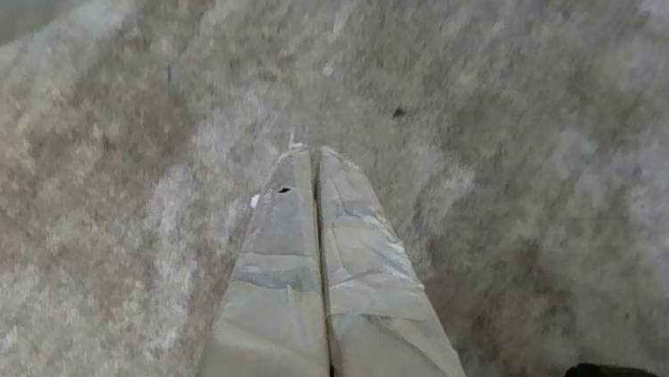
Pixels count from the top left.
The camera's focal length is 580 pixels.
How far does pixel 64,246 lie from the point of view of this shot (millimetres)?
560 millimetres.
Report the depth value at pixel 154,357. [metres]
0.562 metres.
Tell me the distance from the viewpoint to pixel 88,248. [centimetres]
56.4 centimetres.
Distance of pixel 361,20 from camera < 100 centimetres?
Yes.
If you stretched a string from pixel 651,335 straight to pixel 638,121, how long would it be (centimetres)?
22.7 centimetres.
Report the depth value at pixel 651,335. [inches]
25.3 inches.
